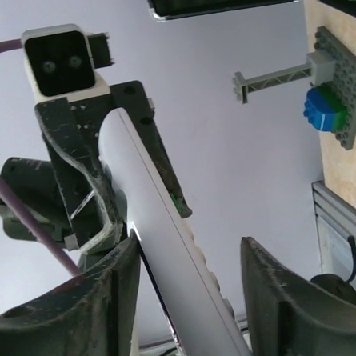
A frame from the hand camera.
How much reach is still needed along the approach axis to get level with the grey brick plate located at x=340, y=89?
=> The grey brick plate located at x=340, y=89 is 328 mm ahead.
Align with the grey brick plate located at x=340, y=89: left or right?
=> The grey brick plate located at x=340, y=89? right.
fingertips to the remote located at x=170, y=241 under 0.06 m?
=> Yes.
